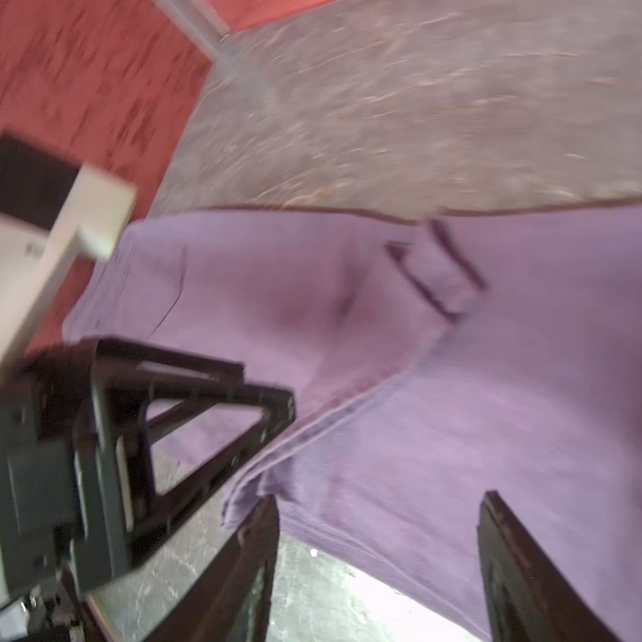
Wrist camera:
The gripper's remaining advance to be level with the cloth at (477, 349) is 15.3 cm.
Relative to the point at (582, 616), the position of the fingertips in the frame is higher.
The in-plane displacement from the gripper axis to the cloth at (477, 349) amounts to 7.1 cm to the right and 4.4 cm down.
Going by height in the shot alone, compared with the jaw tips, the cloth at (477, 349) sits higher.
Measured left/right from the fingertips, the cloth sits 7.1 cm to the right.
